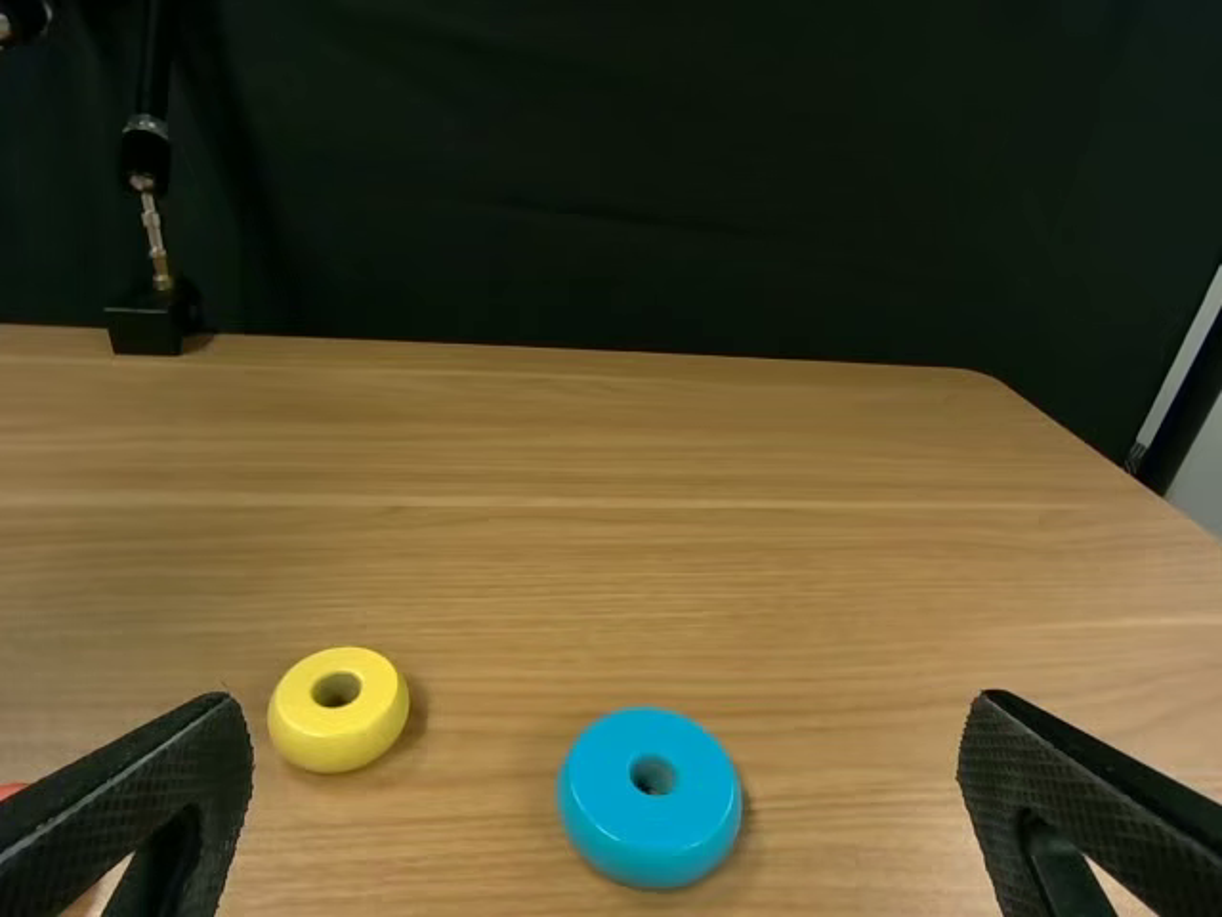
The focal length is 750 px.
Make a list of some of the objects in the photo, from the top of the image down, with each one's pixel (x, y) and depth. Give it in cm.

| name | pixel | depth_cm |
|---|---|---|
| black metal stand | [157, 319] | 53.0 |
| black metal stand | [1200, 390] | 66.5 |
| yellow ring | [335, 711] | 25.9 |
| blue ring | [650, 799] | 24.2 |

